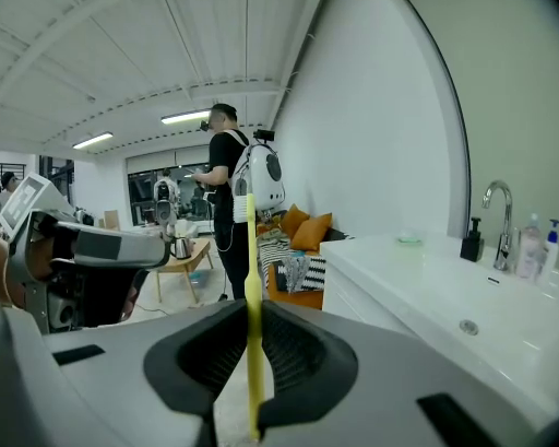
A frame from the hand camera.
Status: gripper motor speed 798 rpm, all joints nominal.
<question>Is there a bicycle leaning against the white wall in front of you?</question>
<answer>No, there is no bicycle against the wall.</answer>
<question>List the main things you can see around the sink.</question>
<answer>Faucet, black pump bottle, plastic bottles, mirror</answer>
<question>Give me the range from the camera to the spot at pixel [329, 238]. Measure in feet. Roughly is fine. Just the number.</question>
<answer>5</answer>
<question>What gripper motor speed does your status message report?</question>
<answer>798 rpm</answer>
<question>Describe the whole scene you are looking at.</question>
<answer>A yellow toothbrush is held upright between black gripper fingers in a bright room with white walls and ceiling lights. A white sink counter with a faucet and bottles is on the right. Behind it, a person in dark clothes stands near a seat with orange cushions and a wooden table.</answer>
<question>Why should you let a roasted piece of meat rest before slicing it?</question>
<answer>Resting helps the meat hold on to its juices when it is cut.</answer>
